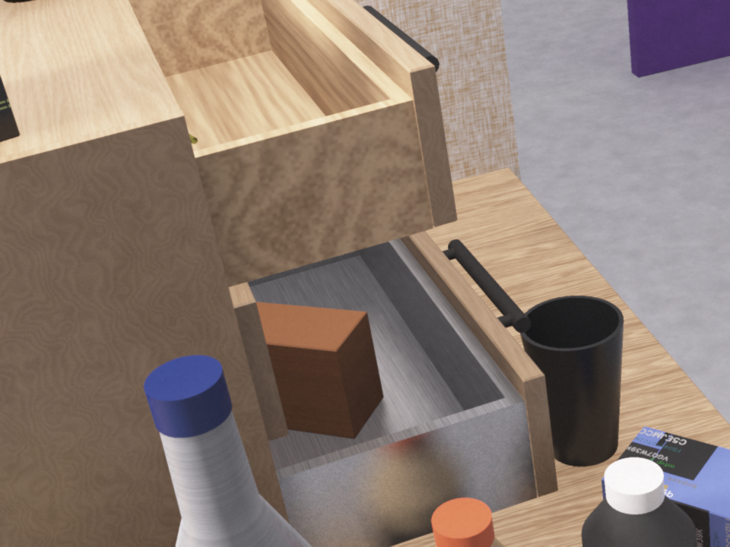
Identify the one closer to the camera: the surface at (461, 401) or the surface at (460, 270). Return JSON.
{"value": "surface at (461, 401)"}
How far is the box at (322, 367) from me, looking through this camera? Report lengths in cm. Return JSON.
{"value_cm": 71.0}
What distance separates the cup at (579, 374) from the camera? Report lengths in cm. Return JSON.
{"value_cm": 78.0}
